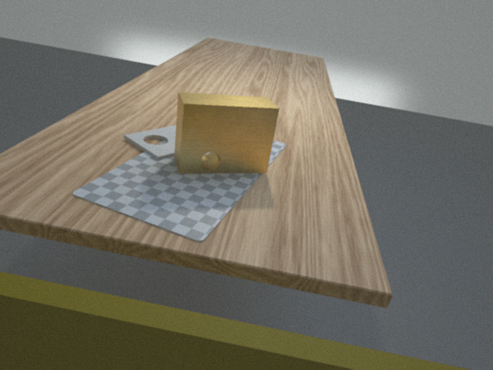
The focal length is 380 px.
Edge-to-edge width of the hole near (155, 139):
5.3 centimeters
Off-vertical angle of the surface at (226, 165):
0 degrees
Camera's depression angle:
28 degrees
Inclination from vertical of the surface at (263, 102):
90 degrees
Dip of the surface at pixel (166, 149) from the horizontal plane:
1 degree
